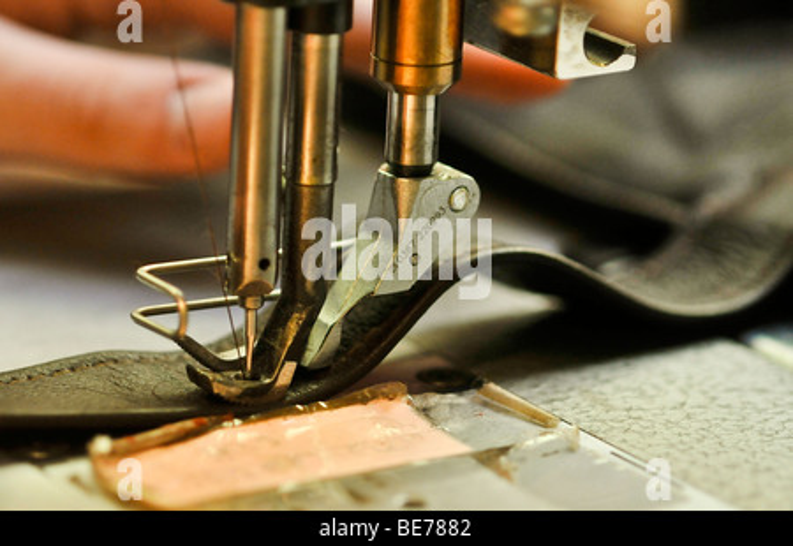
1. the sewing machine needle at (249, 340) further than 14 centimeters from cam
Yes
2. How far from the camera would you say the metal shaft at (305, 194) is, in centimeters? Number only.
27.1
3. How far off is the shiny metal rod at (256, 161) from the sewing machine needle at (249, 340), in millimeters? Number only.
29
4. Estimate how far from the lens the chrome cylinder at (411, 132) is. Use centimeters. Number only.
27.6
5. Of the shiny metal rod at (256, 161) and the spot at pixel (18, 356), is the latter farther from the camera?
Yes
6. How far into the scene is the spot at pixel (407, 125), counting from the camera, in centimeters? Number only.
27.5
